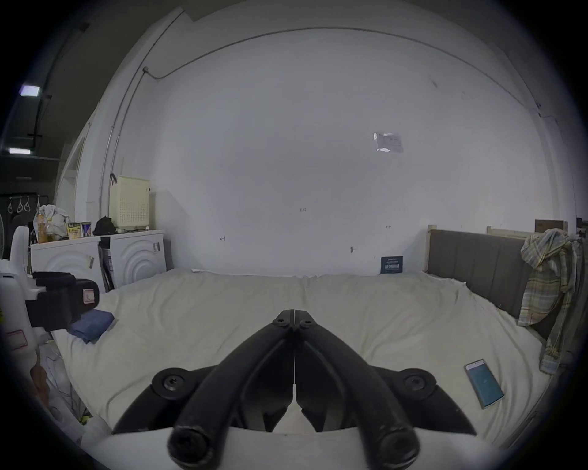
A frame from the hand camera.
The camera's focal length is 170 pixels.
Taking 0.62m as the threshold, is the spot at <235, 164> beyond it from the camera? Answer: yep
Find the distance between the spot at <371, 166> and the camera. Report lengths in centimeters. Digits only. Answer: 110.7
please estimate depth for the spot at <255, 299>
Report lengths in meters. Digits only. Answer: 0.783
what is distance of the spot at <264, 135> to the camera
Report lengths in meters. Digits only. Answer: 1.208
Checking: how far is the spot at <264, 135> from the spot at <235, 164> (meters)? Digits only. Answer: 0.325
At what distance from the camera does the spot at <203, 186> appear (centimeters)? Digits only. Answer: 131.9
